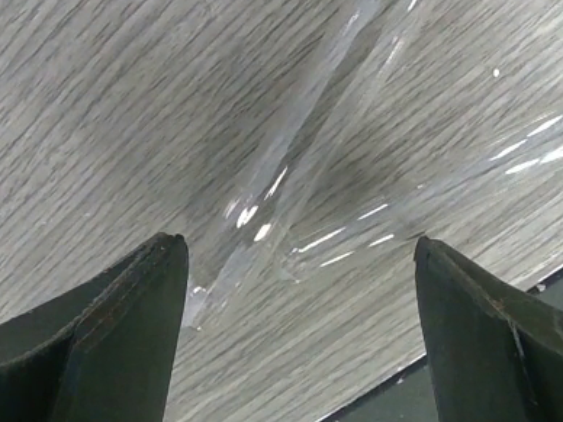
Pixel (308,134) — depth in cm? 14.9 centimetres
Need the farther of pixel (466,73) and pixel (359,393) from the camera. Pixel (359,393)
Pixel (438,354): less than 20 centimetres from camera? Yes
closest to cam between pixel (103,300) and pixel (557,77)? Pixel (103,300)
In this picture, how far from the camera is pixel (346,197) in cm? 15.6 centimetres
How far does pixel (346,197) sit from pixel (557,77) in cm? 6.2 centimetres
